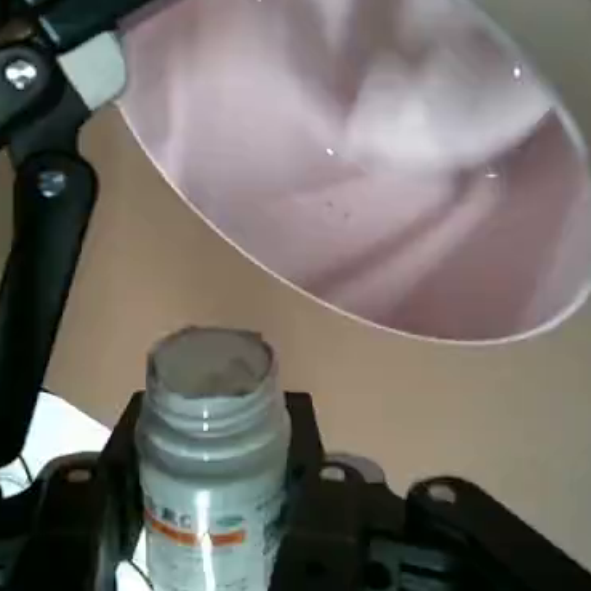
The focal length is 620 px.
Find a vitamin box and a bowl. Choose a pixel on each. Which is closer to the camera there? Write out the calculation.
Vitamin box: pixel (204, 425), depth ≈ 11.6 cm
Bowl: pixel (383, 149), depth ≈ 20.5 cm
Compare the depths: 11.6 < 20.5
Closer to the camera: vitamin box
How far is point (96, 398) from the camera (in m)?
0.678
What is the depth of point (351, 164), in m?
0.209
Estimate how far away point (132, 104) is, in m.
0.170
